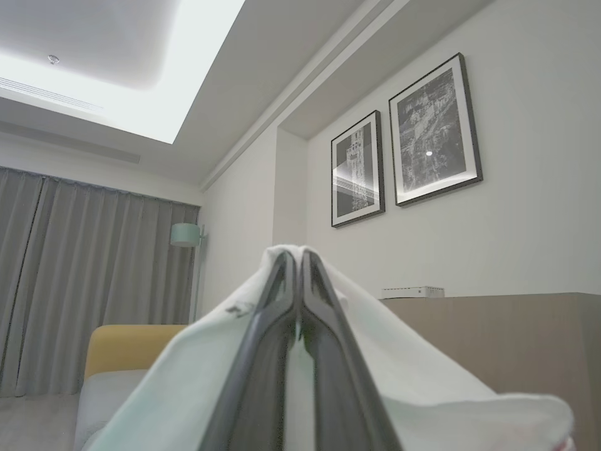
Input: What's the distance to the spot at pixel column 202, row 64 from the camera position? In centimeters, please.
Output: 207 cm.
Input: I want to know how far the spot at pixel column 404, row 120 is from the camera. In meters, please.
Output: 1.56 m.
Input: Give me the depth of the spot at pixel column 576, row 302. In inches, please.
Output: 27 in.
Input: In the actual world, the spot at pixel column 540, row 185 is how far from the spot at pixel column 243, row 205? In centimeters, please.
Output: 200 cm.
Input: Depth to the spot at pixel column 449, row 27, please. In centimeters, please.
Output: 144 cm.
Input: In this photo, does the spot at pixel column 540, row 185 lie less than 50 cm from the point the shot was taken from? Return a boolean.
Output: False
